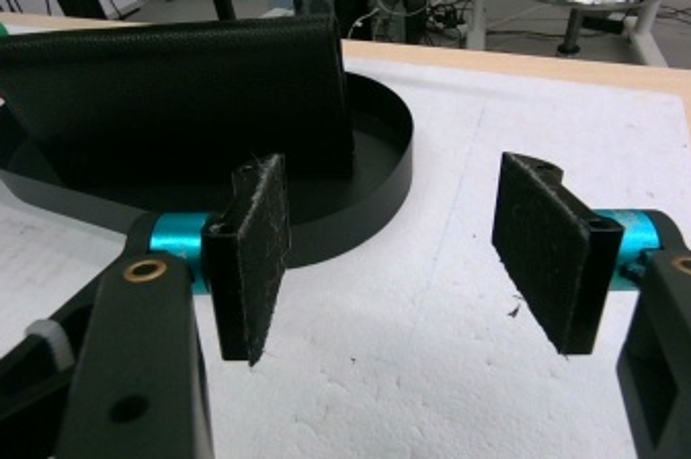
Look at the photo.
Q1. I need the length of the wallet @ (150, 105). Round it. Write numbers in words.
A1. Nineteen centimetres

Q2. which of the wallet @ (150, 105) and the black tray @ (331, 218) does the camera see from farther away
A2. The wallet

